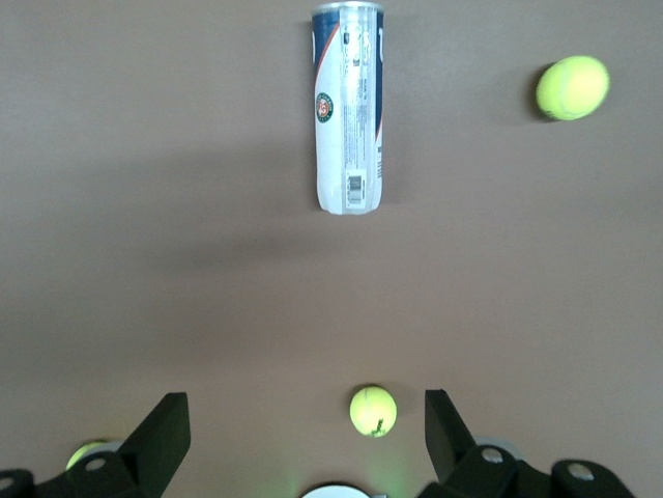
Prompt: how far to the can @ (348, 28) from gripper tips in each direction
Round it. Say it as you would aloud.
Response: Right: one inch, up: ten inches and forward: ten inches.

